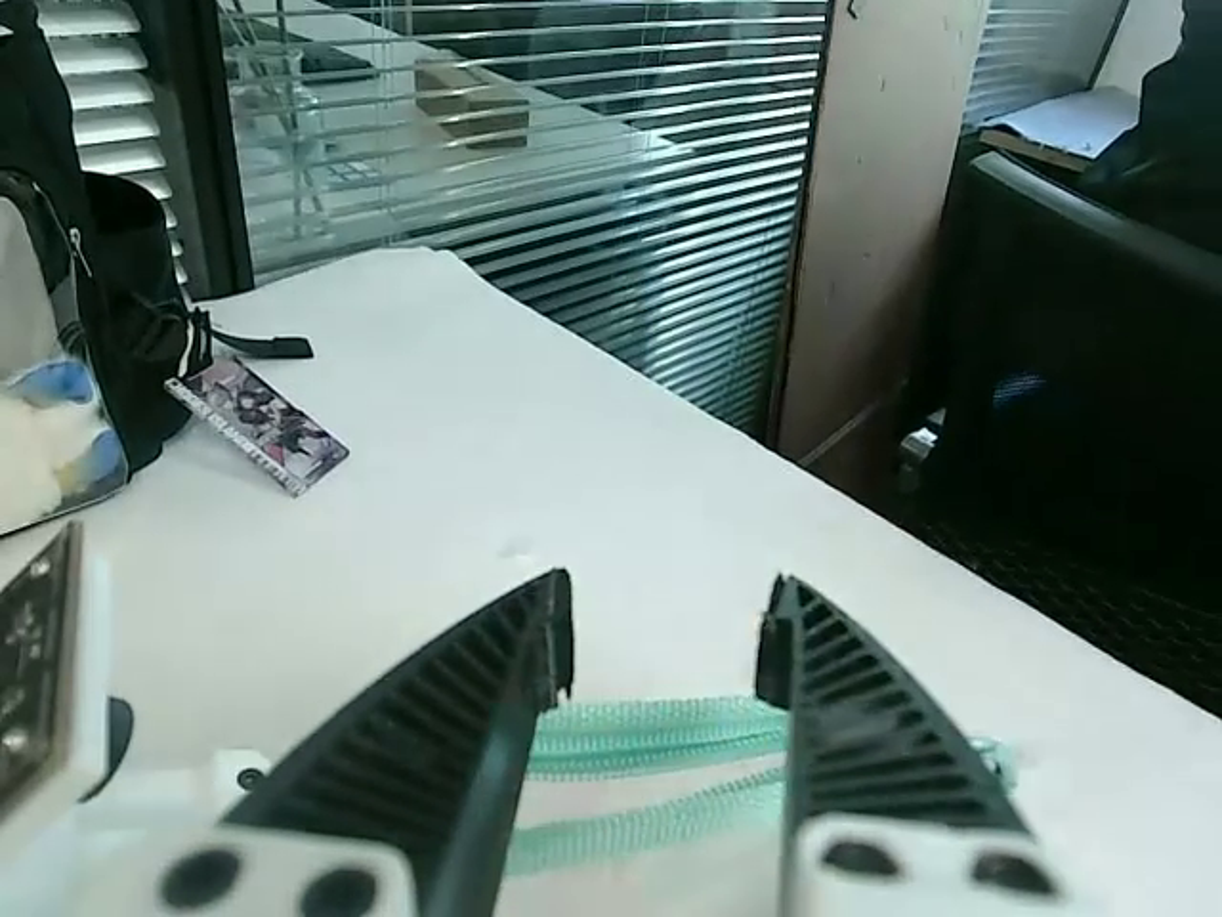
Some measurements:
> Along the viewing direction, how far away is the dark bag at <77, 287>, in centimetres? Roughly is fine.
I'd estimate 42 centimetres.
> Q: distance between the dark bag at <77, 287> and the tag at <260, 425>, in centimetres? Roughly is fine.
Straight line: 13 centimetres.
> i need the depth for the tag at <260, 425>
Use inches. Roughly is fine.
I'd say 21 inches.
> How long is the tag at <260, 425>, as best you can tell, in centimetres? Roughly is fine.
close to 10 centimetres
